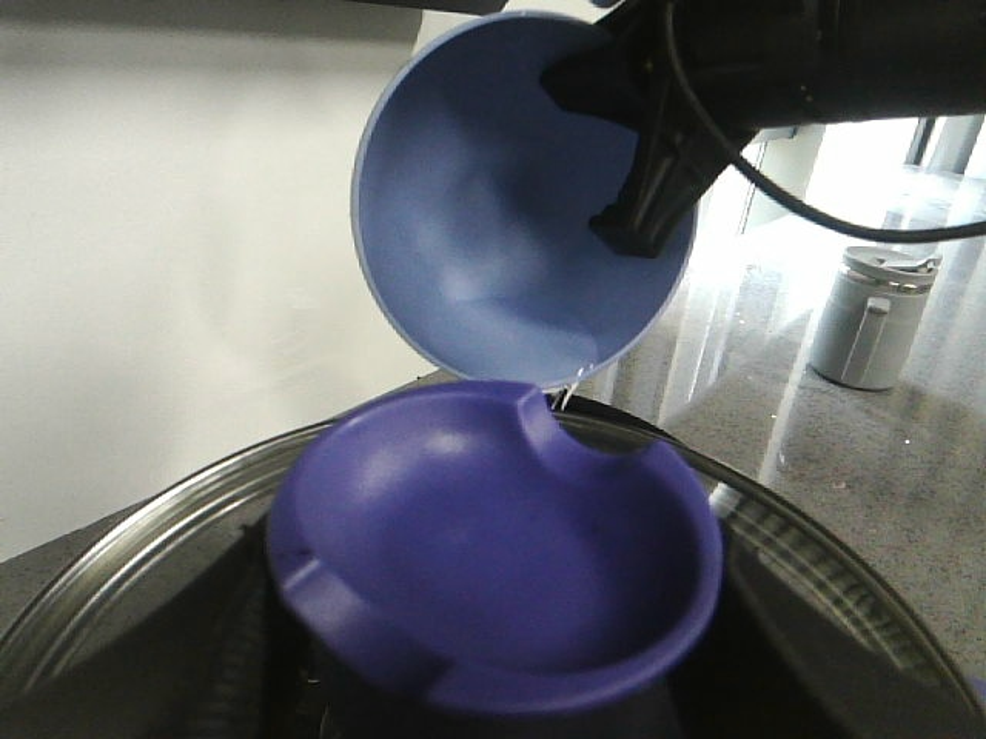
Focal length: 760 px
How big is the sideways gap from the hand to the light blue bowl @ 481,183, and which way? Left 2mm.
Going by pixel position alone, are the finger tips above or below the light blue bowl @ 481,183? Below.
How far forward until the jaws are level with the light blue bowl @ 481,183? 251mm.
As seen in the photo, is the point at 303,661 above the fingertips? No.
